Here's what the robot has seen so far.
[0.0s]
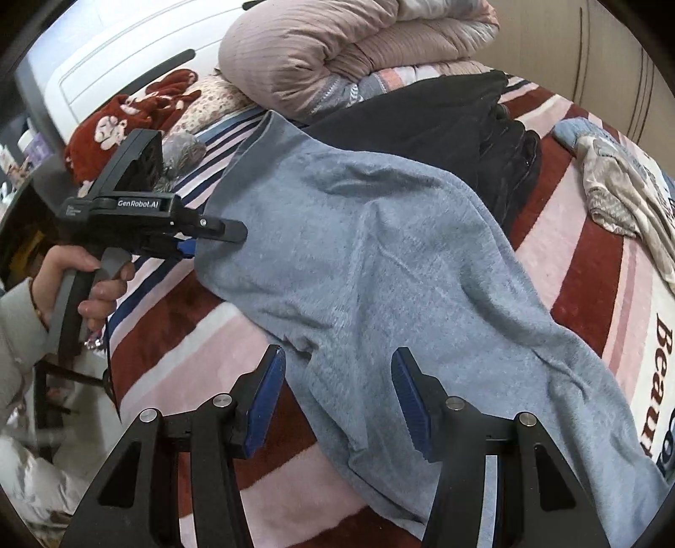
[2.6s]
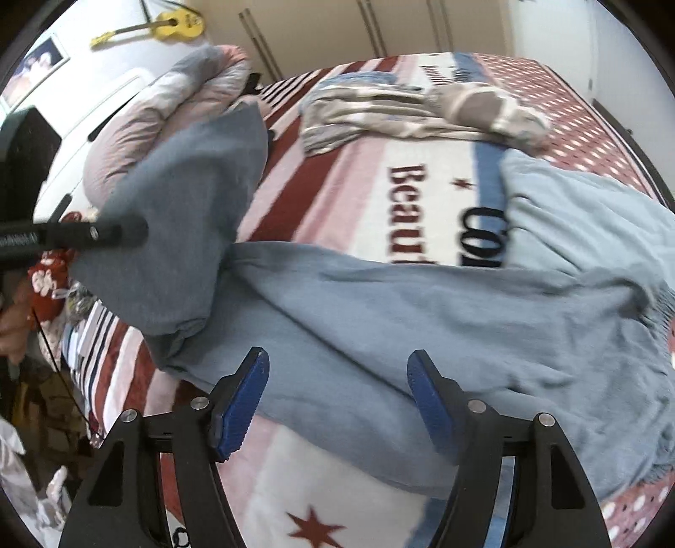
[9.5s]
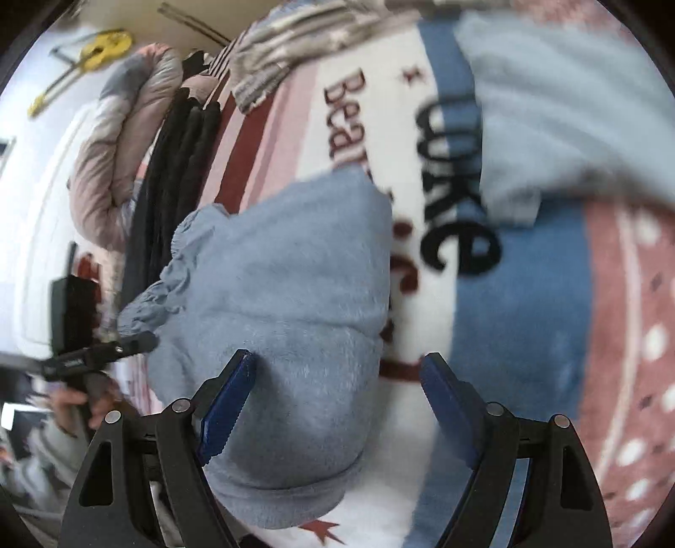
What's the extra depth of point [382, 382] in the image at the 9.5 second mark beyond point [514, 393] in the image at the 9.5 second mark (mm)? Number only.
44
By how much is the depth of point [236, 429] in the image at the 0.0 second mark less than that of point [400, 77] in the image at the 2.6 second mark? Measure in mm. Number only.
471
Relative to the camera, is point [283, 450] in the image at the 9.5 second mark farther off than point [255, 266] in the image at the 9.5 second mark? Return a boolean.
False
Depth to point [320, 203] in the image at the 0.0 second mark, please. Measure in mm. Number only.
195
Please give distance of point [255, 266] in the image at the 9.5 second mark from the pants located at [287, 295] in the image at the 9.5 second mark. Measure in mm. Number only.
32
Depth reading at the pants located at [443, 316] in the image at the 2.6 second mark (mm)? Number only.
199
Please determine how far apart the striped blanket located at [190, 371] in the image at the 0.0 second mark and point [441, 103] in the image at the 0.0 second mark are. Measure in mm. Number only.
415
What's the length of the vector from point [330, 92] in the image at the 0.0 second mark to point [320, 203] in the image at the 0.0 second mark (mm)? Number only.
246
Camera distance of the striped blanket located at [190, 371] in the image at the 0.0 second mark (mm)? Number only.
201
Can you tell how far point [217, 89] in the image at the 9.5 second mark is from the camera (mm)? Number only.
507
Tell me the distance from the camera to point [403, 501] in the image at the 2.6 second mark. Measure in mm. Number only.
141
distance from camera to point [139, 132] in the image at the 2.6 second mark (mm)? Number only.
393
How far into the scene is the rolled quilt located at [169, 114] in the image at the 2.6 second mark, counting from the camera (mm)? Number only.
456
